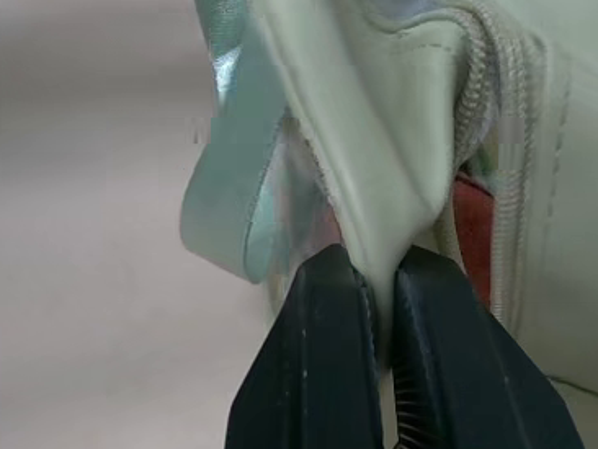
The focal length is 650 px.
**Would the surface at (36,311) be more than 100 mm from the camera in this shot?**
Yes.

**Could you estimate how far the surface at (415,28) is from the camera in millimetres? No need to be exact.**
97 mm.

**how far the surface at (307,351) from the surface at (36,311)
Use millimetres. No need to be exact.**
195 mm.

